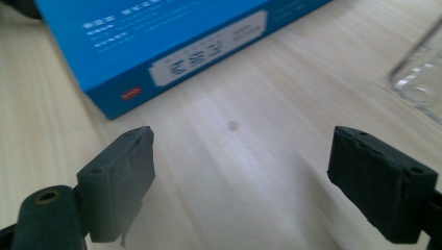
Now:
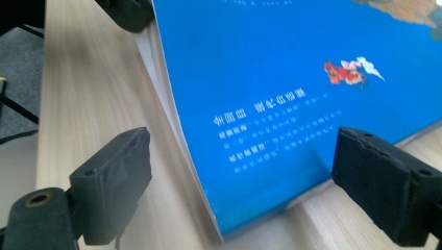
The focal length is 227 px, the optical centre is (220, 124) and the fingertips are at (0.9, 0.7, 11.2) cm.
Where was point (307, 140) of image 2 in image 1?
[164, 23]
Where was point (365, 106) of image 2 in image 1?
out of view
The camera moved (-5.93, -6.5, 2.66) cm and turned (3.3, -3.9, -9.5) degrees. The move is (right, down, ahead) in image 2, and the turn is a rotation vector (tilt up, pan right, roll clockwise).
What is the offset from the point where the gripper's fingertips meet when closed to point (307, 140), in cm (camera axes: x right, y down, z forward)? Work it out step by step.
Match in image 1: (164, 23)
Lens distortion: small
Without the rotation = (164, 23) rotated by (-3.3, 3.9, 9.5) degrees = (197, 33)
Shift in x = 197 − 307 = -110 px
Pixels from centre = 197 − 220 = -23 px
Depth = (focal length × move right − pixels from centre × move ahead) / shift = (227 × (-5.93) − (-23) × 2.66) / (-110) = (-1346.11 − (-61.18)) / (-110) = -1284.93 / (-110) = 11.7 cm
Right of the camera = (x − centre x) × depth / focal length = (307 − 220) × 11.7 / 227 = 4.5 cm
Down from the camera = (y − centre y) × depth / focal length = (140 − 124) × 11.7 / 227 = 0.8 cm
Offset = (right, down, depth) − fingertips = (4.5, 0.8, 11.7) − (0.9, 0.7, 11.2) = (3.6, 0.1, 0.5) cm
Would closing now pinch that exact spot? maybe
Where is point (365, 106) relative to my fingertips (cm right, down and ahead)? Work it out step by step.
Match in image 1: out of view, so can't triangulate
Depth ≈ 12.4 cm
Right of the camera = (x − centre x) × depth / focal length = (365 − 220) × 12.4 / 227 = 7.9 cm
Down from the camera = (y − centre y) × depth / focal length = (106 − 124) × 12.4 / 227 = -1.0 cm
Offset = (right, down, depth) − fingertips = (7.9, -1.0, 12.4) − (0.9, 0.7, 11.2) = (7.0, -1.7, 1.2) cm
Would closing now pinch that exact spot? no
